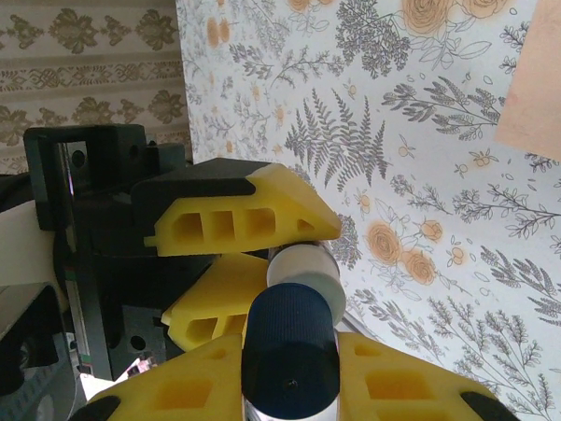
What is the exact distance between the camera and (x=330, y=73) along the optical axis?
0.34 meters

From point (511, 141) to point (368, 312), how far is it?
22.7cm

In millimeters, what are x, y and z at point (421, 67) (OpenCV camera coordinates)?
(99, -101, 255)

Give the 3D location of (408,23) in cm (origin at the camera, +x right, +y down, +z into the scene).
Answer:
(9.0, -13.1, 25.4)

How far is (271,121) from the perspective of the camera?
447mm

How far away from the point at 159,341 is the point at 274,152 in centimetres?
35.0

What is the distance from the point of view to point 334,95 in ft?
1.11

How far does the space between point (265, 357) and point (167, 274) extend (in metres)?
0.08

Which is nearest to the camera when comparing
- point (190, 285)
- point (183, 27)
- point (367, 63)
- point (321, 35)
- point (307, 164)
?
point (190, 285)

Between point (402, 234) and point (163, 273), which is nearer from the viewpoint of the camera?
point (163, 273)

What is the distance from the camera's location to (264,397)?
0.280ft

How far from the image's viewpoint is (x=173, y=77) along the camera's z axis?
72.8cm

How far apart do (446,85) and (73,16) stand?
62.6 cm

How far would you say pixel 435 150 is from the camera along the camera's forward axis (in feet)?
0.86

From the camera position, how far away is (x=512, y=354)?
0.820 feet

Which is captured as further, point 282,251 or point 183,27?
point 183,27

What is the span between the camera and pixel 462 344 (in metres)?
0.29

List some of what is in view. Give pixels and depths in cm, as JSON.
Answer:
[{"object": "blue cap", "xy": [291, 348], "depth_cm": 8.2}]
